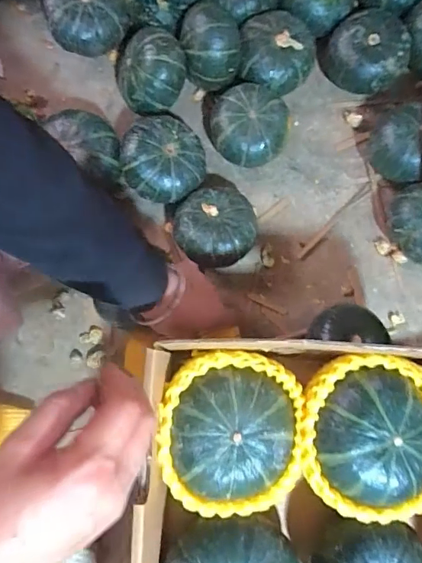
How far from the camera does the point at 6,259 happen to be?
18.23 inches

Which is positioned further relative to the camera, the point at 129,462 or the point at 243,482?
the point at 243,482

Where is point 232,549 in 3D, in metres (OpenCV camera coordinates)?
(0.016, 0.203, 0.318)

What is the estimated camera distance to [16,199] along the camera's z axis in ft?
0.93

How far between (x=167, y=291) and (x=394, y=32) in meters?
0.42

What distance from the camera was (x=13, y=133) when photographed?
0.27 metres

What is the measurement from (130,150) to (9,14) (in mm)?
315

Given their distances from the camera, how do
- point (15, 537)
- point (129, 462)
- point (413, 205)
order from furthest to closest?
point (413, 205) → point (129, 462) → point (15, 537)

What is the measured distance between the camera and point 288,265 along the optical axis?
524 mm

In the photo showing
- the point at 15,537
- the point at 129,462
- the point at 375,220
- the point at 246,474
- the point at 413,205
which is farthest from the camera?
the point at 375,220

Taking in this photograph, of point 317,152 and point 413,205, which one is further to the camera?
point 317,152

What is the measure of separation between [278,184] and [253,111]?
0.319 feet

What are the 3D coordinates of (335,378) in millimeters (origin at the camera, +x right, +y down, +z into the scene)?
(102, 79, 346)

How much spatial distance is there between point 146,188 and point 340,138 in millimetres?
266

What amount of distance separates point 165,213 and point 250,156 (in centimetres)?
12.6

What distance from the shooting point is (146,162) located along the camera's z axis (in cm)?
48.1

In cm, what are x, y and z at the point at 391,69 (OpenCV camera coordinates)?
(21.9, -25.8, 52.1)

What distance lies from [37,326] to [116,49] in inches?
14.68

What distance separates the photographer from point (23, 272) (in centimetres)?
47.6

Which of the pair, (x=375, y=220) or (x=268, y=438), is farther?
(x=375, y=220)

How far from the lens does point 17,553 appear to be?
0.20 metres

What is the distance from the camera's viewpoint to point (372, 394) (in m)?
0.33

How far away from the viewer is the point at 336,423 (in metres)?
0.33
